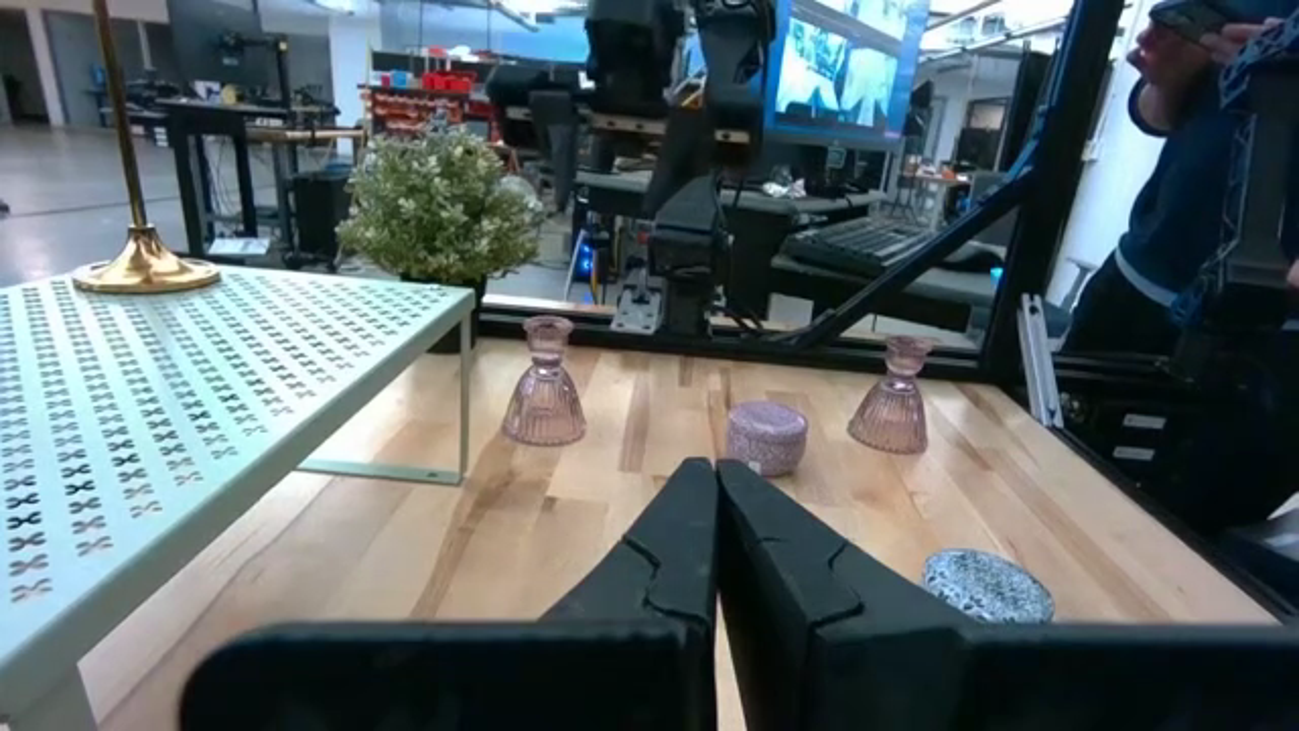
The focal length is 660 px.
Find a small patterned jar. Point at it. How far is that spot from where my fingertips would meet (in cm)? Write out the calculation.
Where the fingertips would meet: pixel (716, 487), depth ~ 11.0 cm
Small patterned jar: pixel (768, 427), depth ~ 47.4 cm
Ahead = object depth - fingertip depth = 47.4 - 11.0 = 36.4 cm
Right of the fingertips ~ 7.1 cm
Down from the fingertips ~ 2.1 cm
Distance = sqrt(ahead**2 + right**2 + down**2) = sqrt(36.4**2 + 7.1**2 + 2.1**2) = 37.1 cm
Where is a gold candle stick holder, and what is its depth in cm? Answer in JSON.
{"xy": [147, 271], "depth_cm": 35.3}
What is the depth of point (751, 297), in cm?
101.5
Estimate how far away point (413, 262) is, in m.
0.631
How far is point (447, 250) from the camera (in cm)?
63.2
